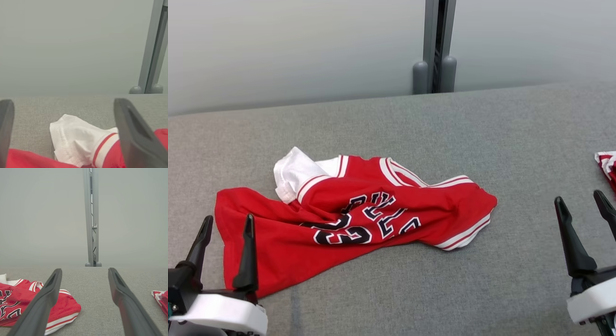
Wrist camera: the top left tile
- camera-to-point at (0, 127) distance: 8.3 cm
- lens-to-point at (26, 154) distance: 25.9 cm
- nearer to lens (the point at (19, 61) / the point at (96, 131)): the point at (96, 131)
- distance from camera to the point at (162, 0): 71.9 cm
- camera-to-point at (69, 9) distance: 67.5 cm
